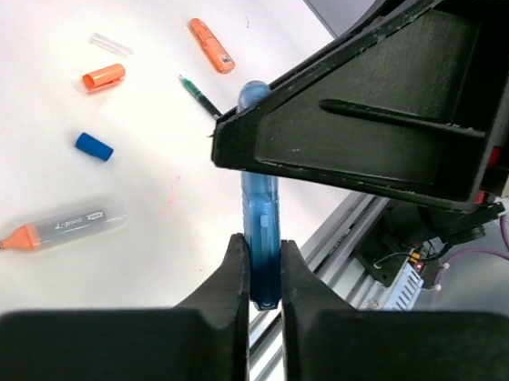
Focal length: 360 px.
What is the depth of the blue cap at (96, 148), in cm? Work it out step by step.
Real size ≈ 3.3 cm
Edge pixels: (77, 138), (109, 156)
Size in the image = sqrt((109 - 77)^2 + (156 - 138)^2) = 37 px
Depth = focal length * real size / size in the image = 360 * 3.3 / 37 = 32.1 cm
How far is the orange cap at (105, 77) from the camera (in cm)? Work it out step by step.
Real size ≈ 4.4 cm
Edge pixels: (84, 85), (125, 71)
Size in the image = sqrt((125 - 84)^2 + (85 - 71)^2) = 43 px
Depth = focal length * real size / size in the image = 360 * 4.4 / 43 = 36.8 cm
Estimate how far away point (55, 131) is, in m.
0.334
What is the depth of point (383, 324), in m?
0.033
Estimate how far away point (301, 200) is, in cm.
46.3
